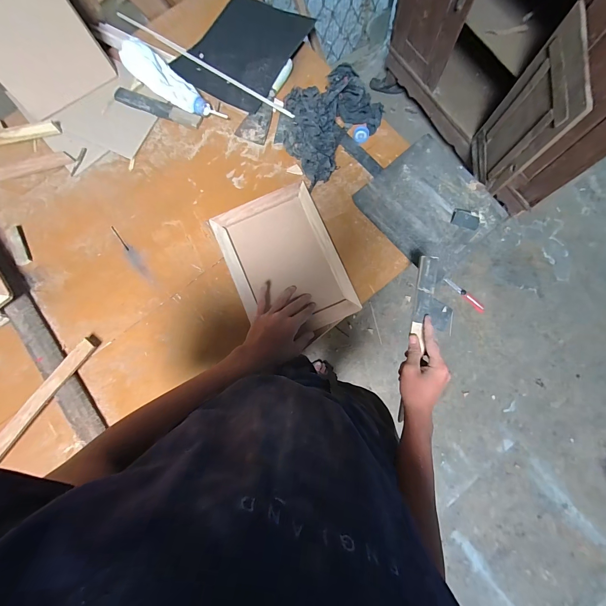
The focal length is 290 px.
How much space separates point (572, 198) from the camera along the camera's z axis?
1.370 meters

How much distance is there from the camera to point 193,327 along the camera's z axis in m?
0.582

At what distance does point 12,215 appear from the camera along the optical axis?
626mm

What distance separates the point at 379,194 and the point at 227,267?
0.350m

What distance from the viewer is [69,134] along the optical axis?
648 mm

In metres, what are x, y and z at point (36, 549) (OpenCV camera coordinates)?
(-0.122, 0.112, 0.133)

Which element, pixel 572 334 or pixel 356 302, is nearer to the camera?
pixel 356 302

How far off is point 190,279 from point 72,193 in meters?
0.338

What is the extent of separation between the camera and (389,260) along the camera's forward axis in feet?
1.920

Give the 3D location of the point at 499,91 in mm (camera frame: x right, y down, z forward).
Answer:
(807, -868, 1200)

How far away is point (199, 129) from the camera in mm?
646

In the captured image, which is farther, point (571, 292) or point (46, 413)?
point (571, 292)

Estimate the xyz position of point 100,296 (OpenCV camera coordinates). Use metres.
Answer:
(-0.415, -0.014, 0.600)

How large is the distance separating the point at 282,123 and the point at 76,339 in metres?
0.623

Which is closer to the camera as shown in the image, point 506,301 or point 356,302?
point 356,302

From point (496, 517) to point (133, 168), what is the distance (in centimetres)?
172.4

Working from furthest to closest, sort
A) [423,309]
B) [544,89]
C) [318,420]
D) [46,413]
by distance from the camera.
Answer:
1. [544,89]
2. [46,413]
3. [423,309]
4. [318,420]

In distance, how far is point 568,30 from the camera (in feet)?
2.469

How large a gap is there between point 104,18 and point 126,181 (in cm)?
42.3

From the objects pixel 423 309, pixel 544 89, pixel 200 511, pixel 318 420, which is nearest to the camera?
pixel 200 511

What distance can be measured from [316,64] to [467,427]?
1406mm

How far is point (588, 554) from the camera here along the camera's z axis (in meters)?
1.143

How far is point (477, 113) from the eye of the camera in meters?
1.265
